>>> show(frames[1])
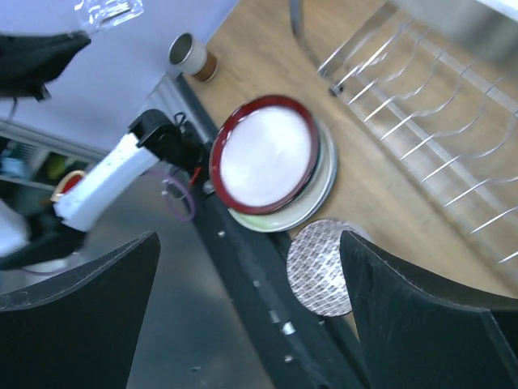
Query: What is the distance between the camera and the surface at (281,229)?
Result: approximately 50.0 cm
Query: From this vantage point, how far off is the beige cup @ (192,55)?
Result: approximately 64.8 cm
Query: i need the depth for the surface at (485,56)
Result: approximately 40.5 cm
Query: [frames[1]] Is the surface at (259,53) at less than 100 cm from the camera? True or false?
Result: true
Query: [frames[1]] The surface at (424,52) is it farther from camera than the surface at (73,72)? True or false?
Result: false
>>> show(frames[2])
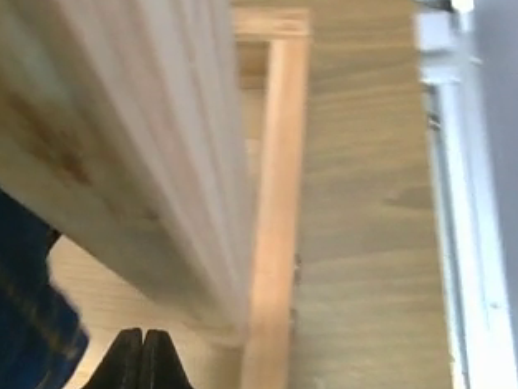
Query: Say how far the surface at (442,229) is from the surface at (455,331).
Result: approximately 4.8 cm
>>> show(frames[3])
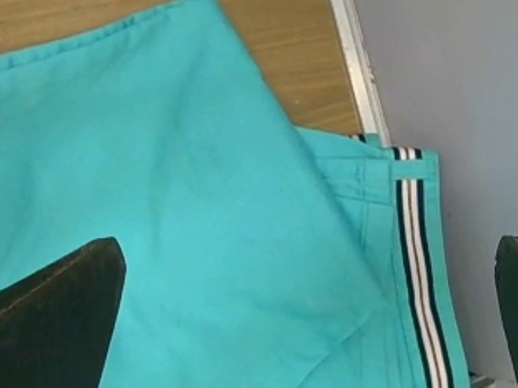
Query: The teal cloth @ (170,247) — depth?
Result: approximately 38.1 cm
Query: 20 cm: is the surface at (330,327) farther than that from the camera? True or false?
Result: true
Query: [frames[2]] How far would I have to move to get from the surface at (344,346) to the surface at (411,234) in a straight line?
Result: approximately 6.1 cm
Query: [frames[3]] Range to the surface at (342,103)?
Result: approximately 44.1 cm
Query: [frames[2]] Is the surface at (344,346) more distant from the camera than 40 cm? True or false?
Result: false
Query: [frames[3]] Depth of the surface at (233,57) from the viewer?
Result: approximately 40.6 cm
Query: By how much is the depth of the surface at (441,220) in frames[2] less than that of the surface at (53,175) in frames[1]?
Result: 203.4 cm
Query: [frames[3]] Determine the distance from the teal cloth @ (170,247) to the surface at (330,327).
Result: approximately 10.4 cm
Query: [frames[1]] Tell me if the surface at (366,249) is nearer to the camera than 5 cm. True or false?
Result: false
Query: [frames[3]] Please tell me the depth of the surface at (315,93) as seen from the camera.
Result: approximately 43.7 cm
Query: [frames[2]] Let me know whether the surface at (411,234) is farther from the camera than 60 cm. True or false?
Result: false
